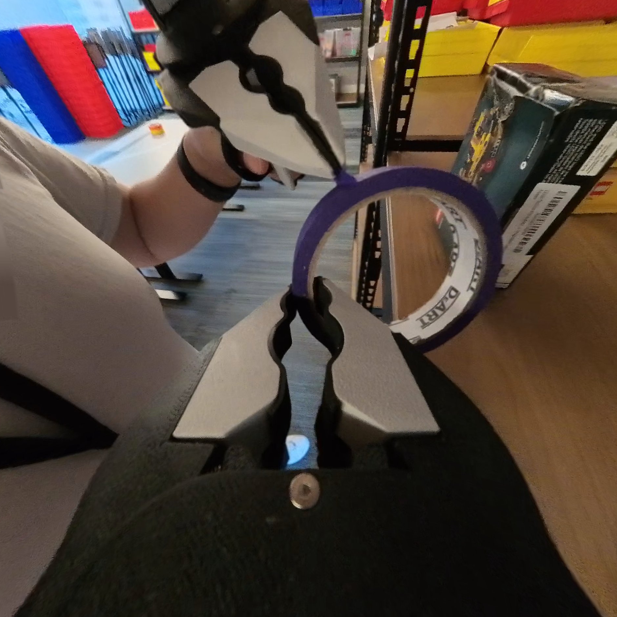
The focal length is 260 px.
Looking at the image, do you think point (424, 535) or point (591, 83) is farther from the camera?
point (591, 83)

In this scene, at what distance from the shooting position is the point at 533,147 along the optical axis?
6.47 inches

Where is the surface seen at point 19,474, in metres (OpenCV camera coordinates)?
(-0.155, 0.089, 0.143)

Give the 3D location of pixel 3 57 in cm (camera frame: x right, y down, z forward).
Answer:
(-413.8, -341.0, 358.0)

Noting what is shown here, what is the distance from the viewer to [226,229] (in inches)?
96.89

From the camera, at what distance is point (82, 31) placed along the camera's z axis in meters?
4.440

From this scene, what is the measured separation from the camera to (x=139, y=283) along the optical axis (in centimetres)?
25.1

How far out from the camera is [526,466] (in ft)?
0.520

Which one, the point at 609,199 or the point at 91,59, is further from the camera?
the point at 91,59

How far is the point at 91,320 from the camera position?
0.191 meters

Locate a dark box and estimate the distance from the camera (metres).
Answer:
(525, 156), 0.171 metres

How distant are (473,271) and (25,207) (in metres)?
0.288

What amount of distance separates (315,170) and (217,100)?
0.068 metres

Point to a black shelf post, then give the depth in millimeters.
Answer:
[397,95], 404 millimeters

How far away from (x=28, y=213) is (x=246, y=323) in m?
0.202

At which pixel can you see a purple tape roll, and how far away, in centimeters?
(420, 179), 10.2 centimeters

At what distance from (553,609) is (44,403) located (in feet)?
0.750

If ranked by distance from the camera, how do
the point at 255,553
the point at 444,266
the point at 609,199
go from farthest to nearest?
the point at 609,199
the point at 444,266
the point at 255,553

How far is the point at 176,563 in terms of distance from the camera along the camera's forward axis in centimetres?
4.2

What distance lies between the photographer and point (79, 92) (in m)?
4.024
